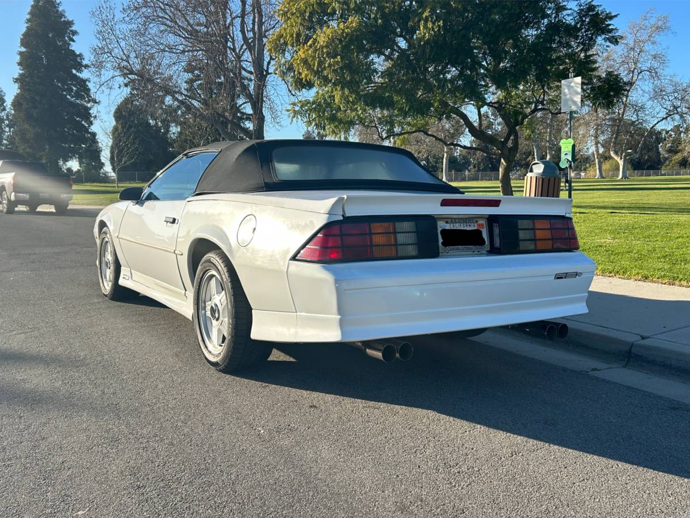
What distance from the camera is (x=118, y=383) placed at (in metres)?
3.99

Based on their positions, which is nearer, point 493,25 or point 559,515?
point 559,515

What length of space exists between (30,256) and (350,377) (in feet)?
25.3

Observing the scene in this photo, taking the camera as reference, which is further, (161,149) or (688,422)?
(161,149)

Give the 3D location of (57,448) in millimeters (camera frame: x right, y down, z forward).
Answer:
(-1443, 949, 3041)

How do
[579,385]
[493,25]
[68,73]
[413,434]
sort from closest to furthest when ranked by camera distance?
[413,434], [579,385], [493,25], [68,73]

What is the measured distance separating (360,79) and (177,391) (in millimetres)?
13071

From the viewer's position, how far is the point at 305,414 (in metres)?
3.50

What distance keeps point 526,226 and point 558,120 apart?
48865mm

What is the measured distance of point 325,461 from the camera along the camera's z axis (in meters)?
2.93

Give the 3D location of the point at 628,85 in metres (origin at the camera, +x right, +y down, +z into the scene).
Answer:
(8.69, -5.31, 18.53)

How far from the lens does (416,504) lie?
255cm

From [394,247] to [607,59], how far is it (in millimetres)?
50883

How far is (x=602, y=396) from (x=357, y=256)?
1.89m

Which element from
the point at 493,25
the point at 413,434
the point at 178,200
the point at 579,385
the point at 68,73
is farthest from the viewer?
the point at 68,73

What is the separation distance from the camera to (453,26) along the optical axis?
47.4ft

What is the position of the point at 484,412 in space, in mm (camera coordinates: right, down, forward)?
(820, 901, 3561)

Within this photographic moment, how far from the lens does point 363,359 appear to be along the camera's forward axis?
457cm

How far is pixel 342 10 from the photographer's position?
50.6ft

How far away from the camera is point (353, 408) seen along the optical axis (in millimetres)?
3590

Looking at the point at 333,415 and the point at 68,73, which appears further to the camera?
the point at 68,73

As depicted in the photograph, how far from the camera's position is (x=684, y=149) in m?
61.7

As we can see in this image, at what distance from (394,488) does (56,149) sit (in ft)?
214
